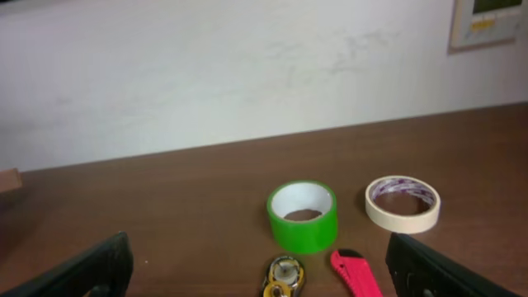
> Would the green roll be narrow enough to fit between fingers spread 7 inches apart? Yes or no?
Yes
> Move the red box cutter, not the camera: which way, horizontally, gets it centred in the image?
Left
